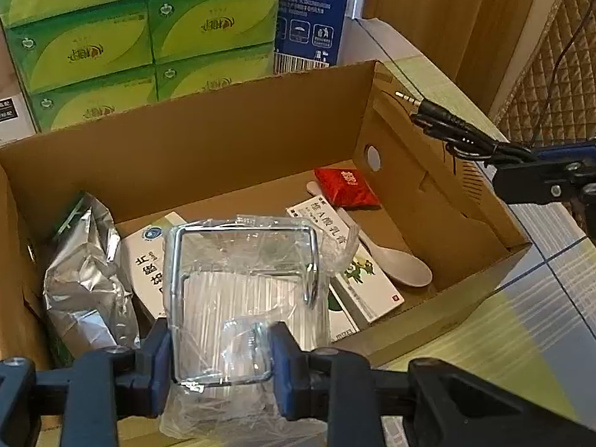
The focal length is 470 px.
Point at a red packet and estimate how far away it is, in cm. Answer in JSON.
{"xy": [341, 185], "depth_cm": 39.8}
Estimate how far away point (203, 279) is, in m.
0.16
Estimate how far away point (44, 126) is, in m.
0.39
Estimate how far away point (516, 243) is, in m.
0.27
